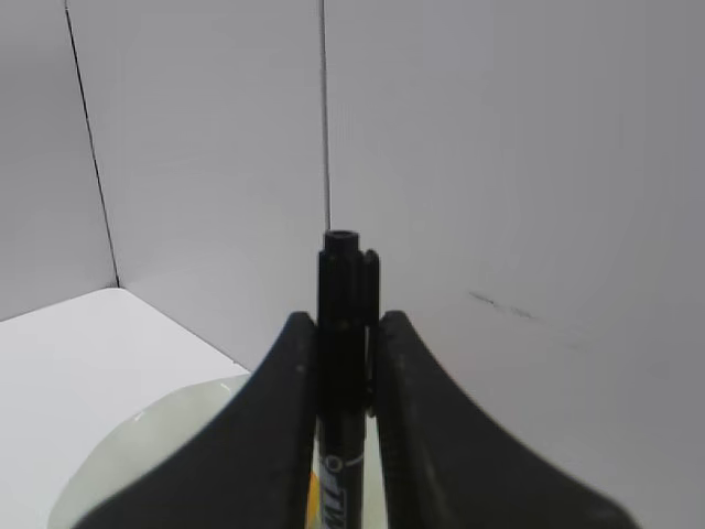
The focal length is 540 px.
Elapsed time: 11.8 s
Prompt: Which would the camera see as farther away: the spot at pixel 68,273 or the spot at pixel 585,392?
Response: the spot at pixel 68,273

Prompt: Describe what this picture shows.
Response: A black gripper holds a dark, pen-like object with pale lettering in front of a pale round object on a white surface, with light grey panels behind.

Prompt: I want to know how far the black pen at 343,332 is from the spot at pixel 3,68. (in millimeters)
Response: 628 millimetres

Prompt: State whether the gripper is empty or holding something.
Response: The gripper is holding something between its fingers.

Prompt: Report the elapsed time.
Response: The elapsed time is 11.8 s.

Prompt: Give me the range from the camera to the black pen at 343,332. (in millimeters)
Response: 112 millimetres

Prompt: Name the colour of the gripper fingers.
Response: Black

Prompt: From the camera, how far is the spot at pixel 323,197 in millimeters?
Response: 390 millimetres

